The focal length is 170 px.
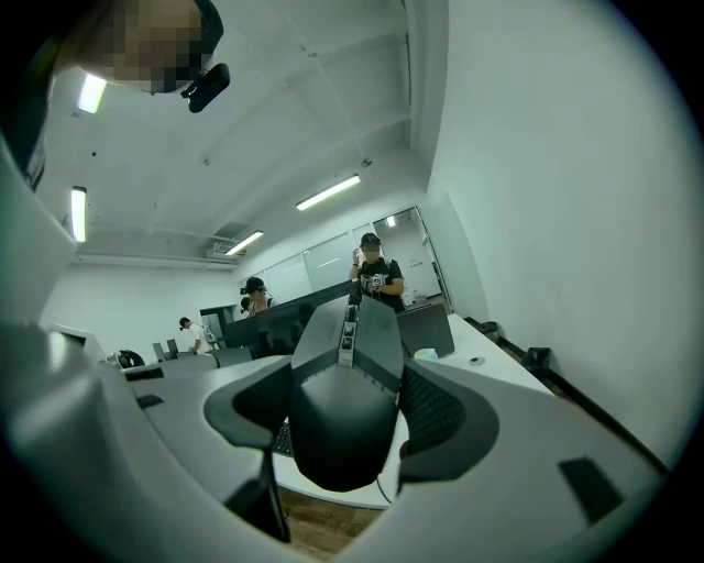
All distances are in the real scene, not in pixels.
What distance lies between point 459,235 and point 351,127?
205.4cm

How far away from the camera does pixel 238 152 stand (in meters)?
1.789

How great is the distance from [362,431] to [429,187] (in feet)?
10.320

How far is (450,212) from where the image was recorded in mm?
2062

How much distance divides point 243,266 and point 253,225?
114.3cm

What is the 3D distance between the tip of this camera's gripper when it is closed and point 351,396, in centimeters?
3.0

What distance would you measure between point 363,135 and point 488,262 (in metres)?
2.531

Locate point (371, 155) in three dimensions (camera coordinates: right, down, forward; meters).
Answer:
(0.404, -2.473, 2.881)

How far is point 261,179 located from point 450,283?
3901mm

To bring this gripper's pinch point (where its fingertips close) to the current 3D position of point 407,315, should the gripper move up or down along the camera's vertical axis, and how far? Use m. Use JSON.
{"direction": "down", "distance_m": 0.109}

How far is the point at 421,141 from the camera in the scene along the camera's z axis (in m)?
2.218

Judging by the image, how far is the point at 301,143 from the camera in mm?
2111

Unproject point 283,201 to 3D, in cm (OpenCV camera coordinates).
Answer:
(-151.2, -170.7, 335.4)

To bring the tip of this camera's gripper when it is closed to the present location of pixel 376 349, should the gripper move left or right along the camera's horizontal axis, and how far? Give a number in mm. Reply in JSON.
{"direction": "right", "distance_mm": 23}

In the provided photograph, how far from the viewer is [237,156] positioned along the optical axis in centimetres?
185.5

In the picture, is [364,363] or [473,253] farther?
[473,253]

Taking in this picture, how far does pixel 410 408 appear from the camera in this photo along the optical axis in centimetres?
8.0

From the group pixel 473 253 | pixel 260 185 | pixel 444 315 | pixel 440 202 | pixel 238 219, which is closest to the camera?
pixel 444 315

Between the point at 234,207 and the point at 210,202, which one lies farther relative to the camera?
the point at 234,207

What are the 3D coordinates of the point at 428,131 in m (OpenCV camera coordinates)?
(1.151, -2.192, 1.853)

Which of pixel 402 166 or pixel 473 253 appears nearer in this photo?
pixel 473 253

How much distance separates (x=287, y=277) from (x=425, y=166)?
371.3 centimetres

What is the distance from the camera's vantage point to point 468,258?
201.1cm

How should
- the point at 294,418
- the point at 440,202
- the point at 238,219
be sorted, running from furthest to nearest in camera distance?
the point at 238,219 → the point at 440,202 → the point at 294,418

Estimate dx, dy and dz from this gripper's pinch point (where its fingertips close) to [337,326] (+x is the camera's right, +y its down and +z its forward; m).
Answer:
(-0.002, -0.021, 0.001)

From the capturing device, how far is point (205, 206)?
2410 mm

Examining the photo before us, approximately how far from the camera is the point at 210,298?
3518mm
